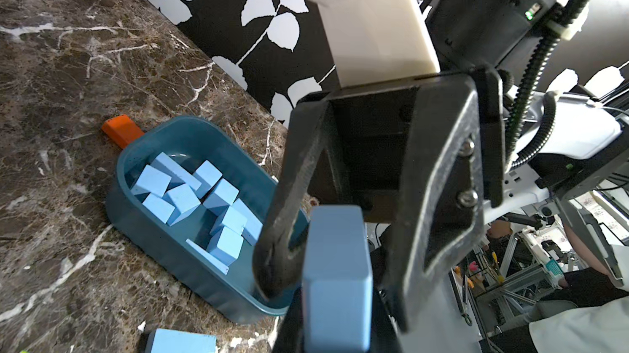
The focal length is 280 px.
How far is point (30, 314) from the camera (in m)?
0.21
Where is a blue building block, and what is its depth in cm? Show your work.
Location: (337, 287)
Endpoints: (302, 301), (372, 301)
Size in pixels = 372 - 302 = 70 px
Actual size ≈ 1.4 cm
Distance = focal length * actual size / size in pixels = 280 * 1.4 / 70 = 5.6 cm
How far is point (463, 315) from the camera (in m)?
0.78
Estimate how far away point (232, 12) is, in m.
0.65
